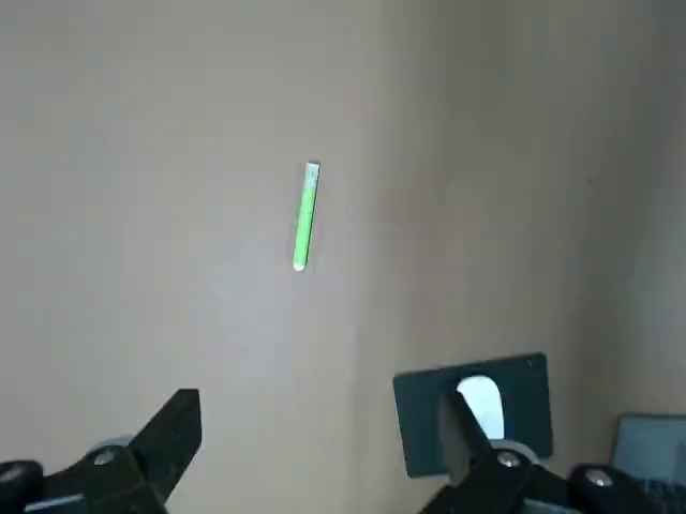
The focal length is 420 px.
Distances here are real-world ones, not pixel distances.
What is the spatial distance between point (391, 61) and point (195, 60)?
0.232m

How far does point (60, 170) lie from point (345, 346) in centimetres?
42.5

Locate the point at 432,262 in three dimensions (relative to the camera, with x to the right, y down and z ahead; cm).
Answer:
(11.2, 0.0, 53.2)

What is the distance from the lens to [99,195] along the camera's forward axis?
52.1 centimetres

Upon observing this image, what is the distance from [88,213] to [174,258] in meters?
0.121

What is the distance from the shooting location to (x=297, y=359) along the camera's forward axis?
0.559m

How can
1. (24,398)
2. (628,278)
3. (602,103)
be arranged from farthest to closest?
1. (24,398)
2. (628,278)
3. (602,103)

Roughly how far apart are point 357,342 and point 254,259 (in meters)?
0.173

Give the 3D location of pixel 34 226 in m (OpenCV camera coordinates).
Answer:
(-0.398, -0.047, 0.529)

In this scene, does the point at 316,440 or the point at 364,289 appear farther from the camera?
the point at 316,440

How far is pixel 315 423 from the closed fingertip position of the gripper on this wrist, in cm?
45.6

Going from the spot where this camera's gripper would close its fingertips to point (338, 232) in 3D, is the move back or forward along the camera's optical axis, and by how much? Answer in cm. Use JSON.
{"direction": "forward", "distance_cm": 37.1}

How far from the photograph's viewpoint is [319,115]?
50.0 centimetres

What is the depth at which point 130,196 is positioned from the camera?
0.521m

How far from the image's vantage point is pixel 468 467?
0.342 ft

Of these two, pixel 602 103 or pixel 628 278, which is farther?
pixel 628 278

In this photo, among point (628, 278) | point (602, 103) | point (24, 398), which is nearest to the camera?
point (602, 103)

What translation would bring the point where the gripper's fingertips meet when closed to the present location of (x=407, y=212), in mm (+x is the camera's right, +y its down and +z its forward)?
(87, -114, 365)

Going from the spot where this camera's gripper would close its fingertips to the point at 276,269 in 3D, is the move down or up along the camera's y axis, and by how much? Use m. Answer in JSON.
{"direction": "up", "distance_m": 0.042}

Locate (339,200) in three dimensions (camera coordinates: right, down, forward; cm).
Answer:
(-0.7, -7.7, 51.9)

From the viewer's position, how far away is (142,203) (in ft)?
1.714

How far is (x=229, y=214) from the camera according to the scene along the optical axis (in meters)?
0.524

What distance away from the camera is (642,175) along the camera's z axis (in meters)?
0.508

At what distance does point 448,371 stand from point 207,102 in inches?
18.11

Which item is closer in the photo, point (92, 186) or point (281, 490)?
point (92, 186)

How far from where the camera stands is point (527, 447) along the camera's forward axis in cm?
57.8

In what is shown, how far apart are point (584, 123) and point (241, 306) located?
1.587 feet
